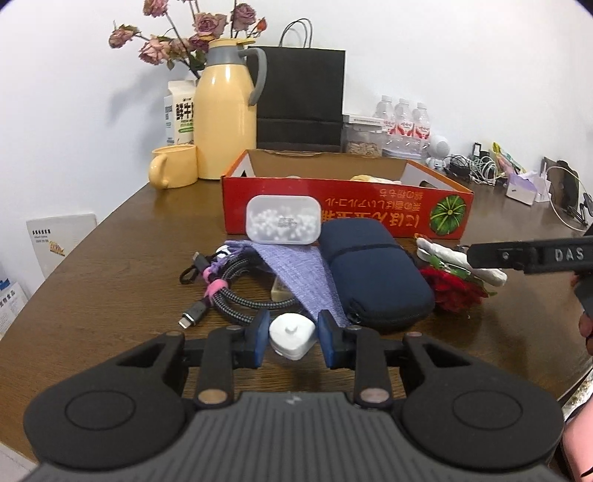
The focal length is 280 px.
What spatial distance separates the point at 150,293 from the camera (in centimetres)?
22.5

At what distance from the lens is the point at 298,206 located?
0.774 ft

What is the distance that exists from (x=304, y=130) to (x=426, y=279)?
567 mm

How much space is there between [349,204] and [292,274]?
0.143 metres

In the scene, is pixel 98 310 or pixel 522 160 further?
pixel 522 160

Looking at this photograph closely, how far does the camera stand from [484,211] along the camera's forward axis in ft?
1.629

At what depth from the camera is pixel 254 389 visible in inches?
5.94

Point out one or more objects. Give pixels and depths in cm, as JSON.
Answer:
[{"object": "white plug", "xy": [292, 339], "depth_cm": 12.8}]

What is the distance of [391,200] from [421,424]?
300mm

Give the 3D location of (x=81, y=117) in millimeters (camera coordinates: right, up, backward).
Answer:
(-709, 435, -641)

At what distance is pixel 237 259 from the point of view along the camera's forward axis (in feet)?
0.764

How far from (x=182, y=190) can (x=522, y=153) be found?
1.296 m

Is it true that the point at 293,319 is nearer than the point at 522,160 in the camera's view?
Yes

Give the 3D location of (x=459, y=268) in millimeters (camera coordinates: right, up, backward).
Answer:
(140, -18, -204)

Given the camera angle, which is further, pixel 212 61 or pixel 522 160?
pixel 522 160

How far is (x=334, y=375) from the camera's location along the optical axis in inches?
6.41

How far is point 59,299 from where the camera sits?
0.199m

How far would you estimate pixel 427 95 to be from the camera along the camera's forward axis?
2.441 feet
